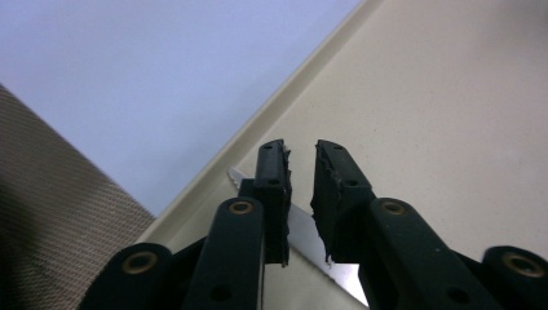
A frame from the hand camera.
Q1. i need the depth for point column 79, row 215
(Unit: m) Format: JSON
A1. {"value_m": 0.141}

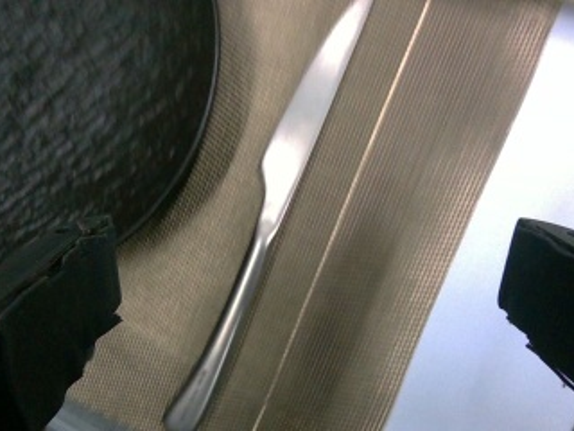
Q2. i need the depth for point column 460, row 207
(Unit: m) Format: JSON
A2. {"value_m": 0.174}

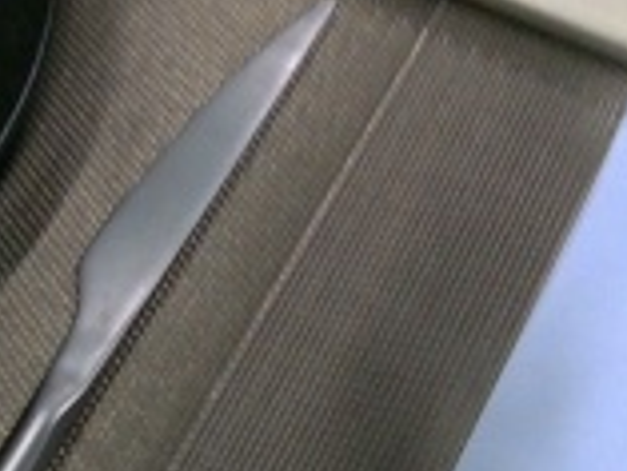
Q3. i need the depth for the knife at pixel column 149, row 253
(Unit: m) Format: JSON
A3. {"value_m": 0.209}

